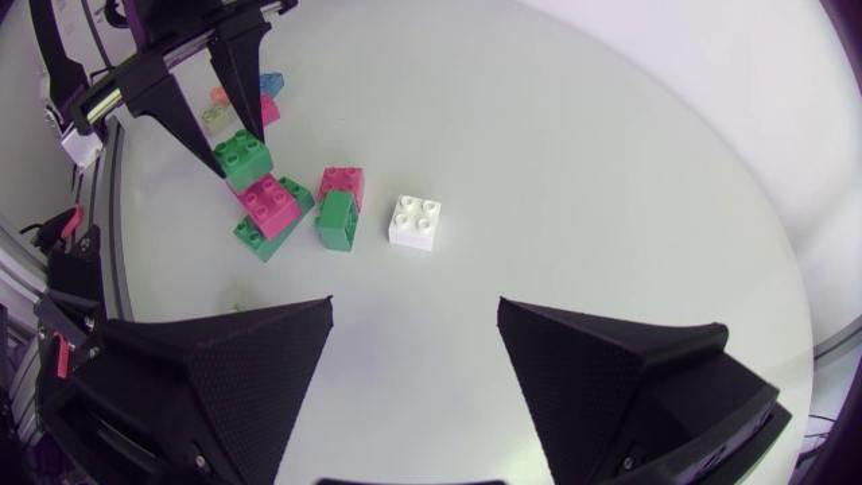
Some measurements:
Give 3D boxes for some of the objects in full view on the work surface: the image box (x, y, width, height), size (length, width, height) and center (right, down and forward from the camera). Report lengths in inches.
1. white toy brick: [388, 195, 54, 56]; [1.2, 1.2, 0.9]; [-0.5, -0.5, 8.7] in

